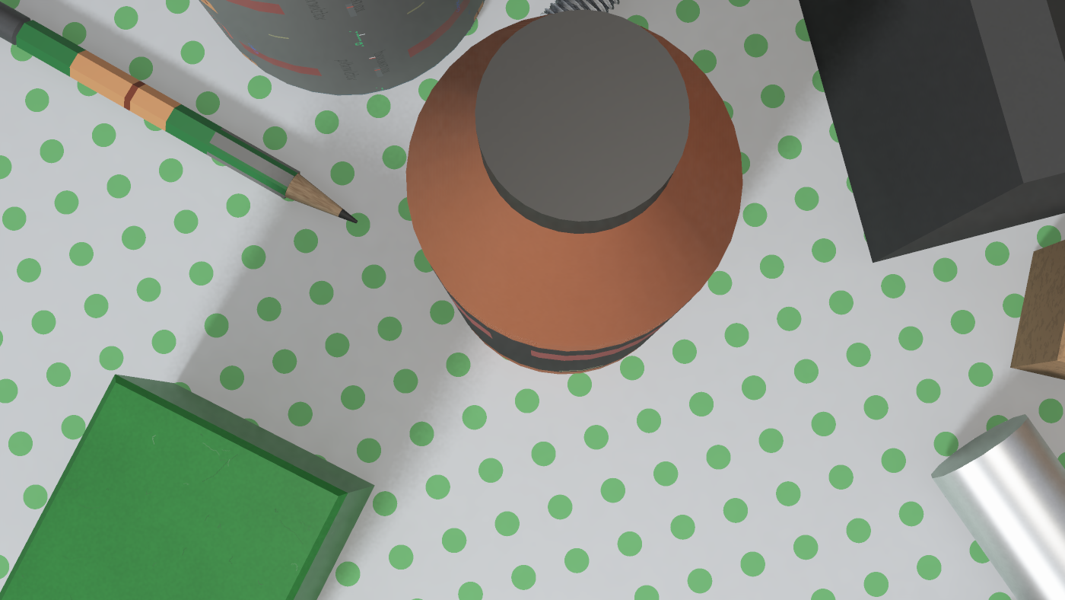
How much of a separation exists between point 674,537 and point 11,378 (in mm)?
169

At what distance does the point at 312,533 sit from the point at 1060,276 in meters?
0.18

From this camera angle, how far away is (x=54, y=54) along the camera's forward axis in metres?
0.38

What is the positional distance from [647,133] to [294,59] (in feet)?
0.51

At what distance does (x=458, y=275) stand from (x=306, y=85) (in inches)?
5.30

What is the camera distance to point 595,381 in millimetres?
380

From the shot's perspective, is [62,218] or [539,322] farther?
[62,218]

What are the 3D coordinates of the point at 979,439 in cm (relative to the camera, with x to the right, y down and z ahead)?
(10.8, 3.4, 37.3)

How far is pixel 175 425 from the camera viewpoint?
324mm

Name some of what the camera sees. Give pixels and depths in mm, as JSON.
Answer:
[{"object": "bottle", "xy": [573, 187], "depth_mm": 213}]

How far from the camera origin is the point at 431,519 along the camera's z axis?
1.238ft

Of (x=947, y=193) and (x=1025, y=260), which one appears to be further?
(x=1025, y=260)

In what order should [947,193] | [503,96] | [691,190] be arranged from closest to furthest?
[503,96], [691,190], [947,193]

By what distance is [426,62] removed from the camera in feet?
1.23

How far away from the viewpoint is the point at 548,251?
239 millimetres

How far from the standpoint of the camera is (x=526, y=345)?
283 millimetres

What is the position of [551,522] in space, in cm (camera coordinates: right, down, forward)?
(0.5, 5.5, 37.7)

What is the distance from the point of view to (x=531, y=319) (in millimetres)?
257
